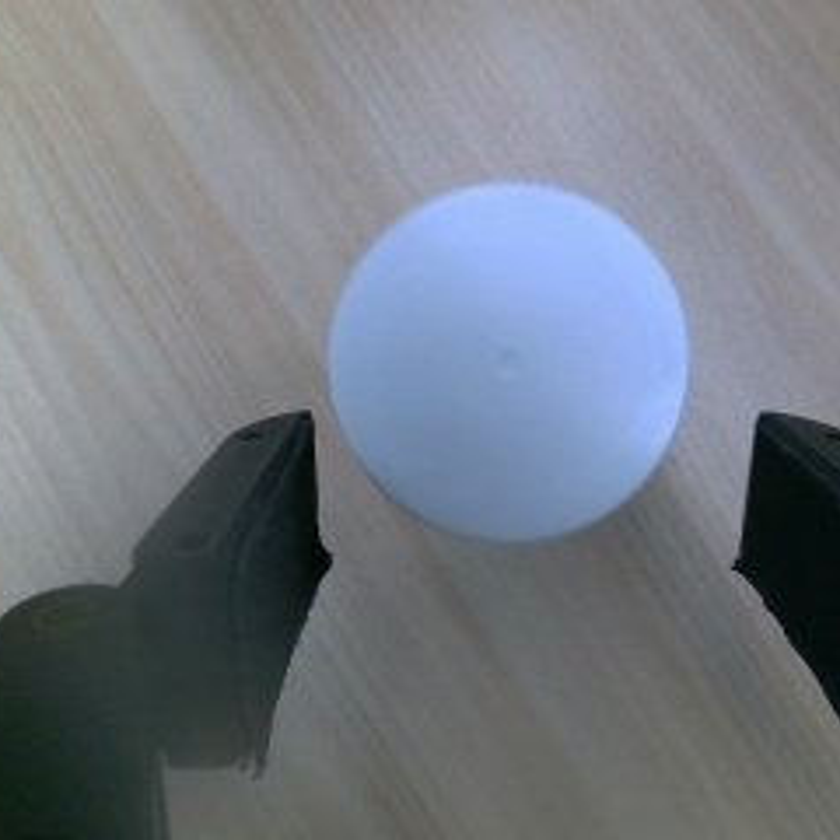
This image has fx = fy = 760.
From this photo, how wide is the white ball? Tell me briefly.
The white ball is roughly 3.9 centimetres across.
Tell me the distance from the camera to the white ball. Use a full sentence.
The range from the camera to the white ball is 8.5 centimetres.
